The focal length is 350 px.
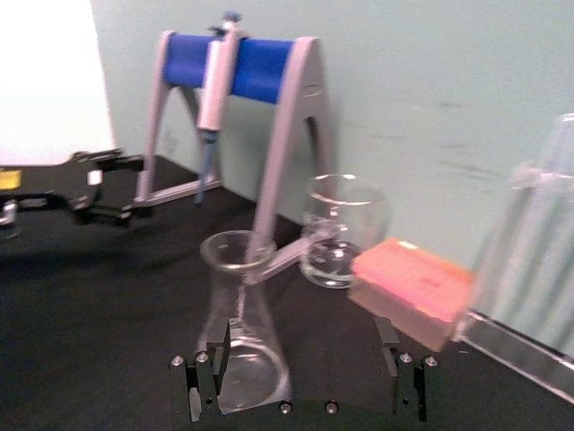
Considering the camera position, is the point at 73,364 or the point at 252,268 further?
the point at 73,364

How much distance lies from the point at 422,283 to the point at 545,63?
0.23m

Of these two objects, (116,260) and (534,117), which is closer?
(534,117)

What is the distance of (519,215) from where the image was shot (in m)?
0.35

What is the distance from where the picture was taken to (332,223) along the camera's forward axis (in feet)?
1.29

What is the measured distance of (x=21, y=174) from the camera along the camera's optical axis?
0.35 m

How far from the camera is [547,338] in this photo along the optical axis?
14.17 inches

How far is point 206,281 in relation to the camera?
0.43 meters

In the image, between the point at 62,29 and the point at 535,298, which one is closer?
the point at 535,298

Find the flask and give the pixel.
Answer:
(238, 324)

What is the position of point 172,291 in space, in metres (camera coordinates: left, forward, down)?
(0.130, 0.409, 0.088)

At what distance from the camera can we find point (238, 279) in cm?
22.2

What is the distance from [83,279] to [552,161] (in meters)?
0.51

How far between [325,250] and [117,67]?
806 millimetres

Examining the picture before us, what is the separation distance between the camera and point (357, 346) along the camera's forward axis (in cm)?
35.2

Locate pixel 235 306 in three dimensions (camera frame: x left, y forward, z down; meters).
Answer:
(0.033, 0.234, 0.060)

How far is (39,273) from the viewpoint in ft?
1.40

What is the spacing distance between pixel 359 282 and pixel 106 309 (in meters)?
0.28
